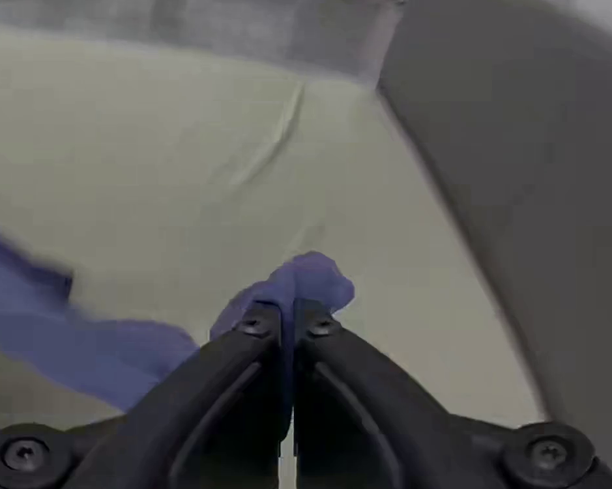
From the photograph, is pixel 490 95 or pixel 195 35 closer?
pixel 490 95

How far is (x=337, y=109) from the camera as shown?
965 mm

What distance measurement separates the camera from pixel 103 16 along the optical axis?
2082 mm

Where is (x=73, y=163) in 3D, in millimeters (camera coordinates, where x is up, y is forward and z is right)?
(125, 571, -420)

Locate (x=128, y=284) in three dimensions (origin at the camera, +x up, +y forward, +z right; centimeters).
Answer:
(-6.5, 47.9, -24.1)

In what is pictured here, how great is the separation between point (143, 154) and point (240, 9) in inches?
119.62

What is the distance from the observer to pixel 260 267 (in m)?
0.565

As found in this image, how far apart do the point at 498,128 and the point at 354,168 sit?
0.320 metres

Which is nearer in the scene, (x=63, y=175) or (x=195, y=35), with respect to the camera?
(x=63, y=175)

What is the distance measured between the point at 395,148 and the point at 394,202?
0.221m

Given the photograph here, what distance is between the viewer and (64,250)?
1.542 ft

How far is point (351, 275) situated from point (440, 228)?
0.846 ft

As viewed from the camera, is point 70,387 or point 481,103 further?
point 481,103

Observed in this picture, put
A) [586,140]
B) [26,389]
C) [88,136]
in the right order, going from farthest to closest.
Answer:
[88,136] → [586,140] → [26,389]

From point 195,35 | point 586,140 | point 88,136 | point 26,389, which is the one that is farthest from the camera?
point 195,35

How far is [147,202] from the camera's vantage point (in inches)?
22.62

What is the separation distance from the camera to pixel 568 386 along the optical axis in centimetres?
46.1

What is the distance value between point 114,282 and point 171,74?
2.099 feet

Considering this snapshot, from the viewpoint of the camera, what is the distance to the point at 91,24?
6.413ft

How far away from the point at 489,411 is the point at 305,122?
72.7 cm

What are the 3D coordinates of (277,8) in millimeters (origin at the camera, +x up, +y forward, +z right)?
(2412, 3254, -274)

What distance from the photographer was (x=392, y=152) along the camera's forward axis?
88.6cm

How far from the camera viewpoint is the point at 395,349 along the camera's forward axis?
1.760ft
